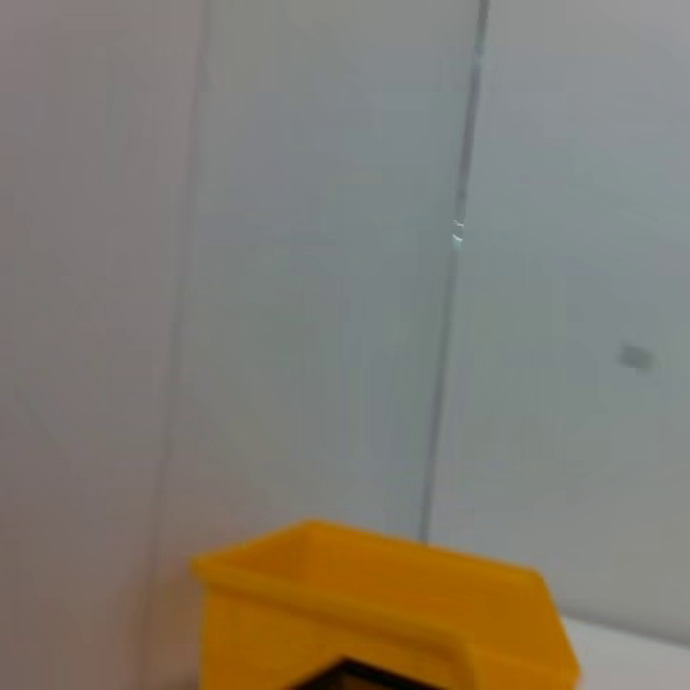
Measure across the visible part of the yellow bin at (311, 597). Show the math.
Physical span ≈ 22.3 cm
Edge pixels: (204, 605), (552, 605)
Span in pixels = 552 - 204 = 348 px
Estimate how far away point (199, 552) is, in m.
0.63
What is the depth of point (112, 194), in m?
0.53
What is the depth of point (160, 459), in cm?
58.5
